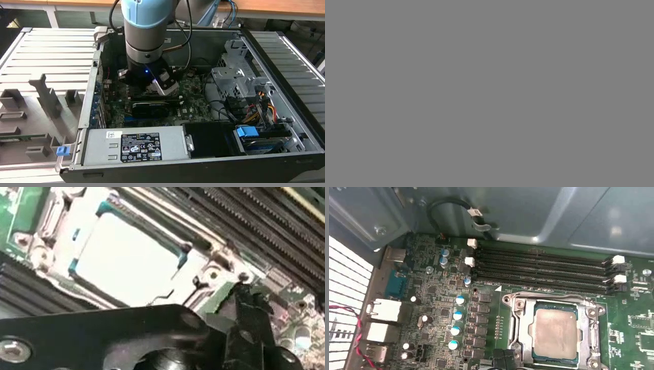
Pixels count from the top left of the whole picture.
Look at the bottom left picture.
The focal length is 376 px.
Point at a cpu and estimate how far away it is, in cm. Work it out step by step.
Pixel: (122, 256)
Edge pixels: (88, 240), (164, 287)
Size in the image = √((164 - 88)² + (287 - 240)²) = 89 px
True size ≈ 4.0 cm
Depth = focal length · true size / size in the image = 376 · 4.0 / 89 = 16.9 cm
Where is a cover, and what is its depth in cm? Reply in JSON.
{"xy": [192, 265], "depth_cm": 16.7}
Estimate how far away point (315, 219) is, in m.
0.146
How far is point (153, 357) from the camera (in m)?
0.108
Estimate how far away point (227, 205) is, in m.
0.149
